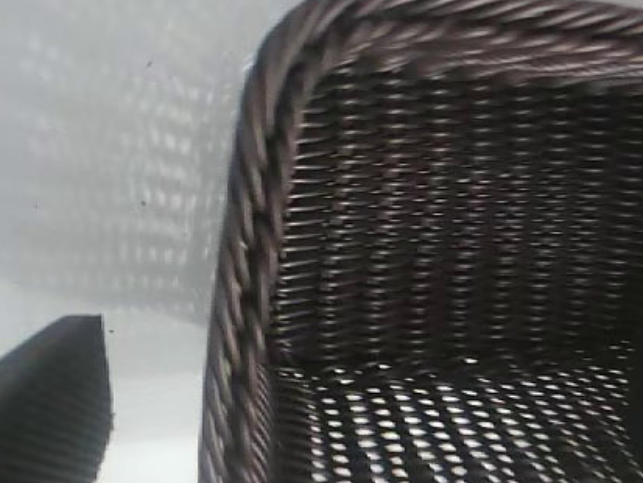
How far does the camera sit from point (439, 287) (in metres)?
0.435

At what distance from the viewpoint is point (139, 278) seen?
41.9 centimetres

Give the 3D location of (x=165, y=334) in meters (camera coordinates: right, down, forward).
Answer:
(-0.079, 0.047, 0.426)

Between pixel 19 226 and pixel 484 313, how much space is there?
24.4 centimetres

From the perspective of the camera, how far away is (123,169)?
41.0 cm

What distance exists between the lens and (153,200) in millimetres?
417

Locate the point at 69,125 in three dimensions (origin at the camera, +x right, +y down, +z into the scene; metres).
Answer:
(-0.123, -0.057, 0.400)

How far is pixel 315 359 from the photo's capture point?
104 millimetres

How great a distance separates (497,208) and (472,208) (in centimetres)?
1.5

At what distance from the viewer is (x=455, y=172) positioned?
422 millimetres

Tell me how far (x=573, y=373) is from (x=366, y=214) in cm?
14.9

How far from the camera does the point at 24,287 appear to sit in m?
0.402

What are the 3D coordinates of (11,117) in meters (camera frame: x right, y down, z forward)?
(-0.146, -0.059, 0.391)

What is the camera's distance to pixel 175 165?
1.371ft

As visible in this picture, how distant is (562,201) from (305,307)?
0.157 m

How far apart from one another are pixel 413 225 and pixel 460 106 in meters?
0.067

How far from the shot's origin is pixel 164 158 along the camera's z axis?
1.364 ft
